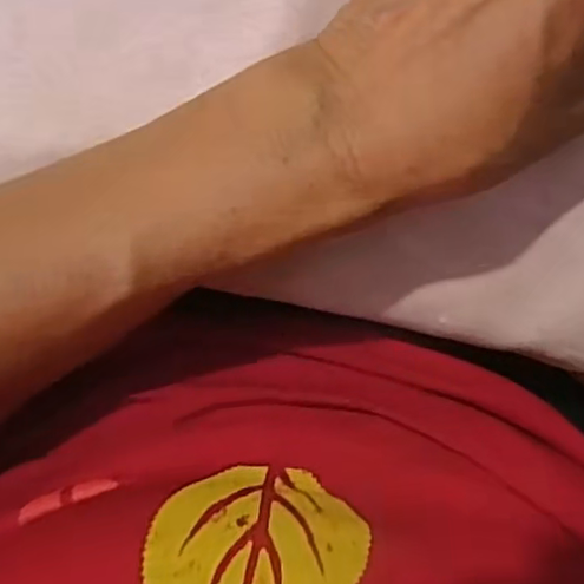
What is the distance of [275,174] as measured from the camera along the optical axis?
18.6 centimetres

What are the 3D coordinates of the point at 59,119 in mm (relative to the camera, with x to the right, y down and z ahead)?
(-73, -57, 241)

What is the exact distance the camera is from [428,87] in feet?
0.572

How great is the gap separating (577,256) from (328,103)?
10.9 centimetres

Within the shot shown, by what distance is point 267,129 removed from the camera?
18.7 cm

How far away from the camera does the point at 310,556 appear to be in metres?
0.182

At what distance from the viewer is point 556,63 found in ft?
0.542

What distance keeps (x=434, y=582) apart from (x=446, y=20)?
138 mm

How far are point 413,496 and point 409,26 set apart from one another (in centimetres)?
13.9

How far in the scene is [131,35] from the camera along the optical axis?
23.7 centimetres

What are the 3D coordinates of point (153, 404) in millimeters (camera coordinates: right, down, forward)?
(-42, 34, 257)

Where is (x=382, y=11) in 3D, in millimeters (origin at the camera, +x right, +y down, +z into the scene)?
(23, -74, 179)

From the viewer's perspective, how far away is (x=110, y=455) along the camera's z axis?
242 mm

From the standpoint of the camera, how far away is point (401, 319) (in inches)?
9.78

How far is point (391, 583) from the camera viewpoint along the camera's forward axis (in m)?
0.184
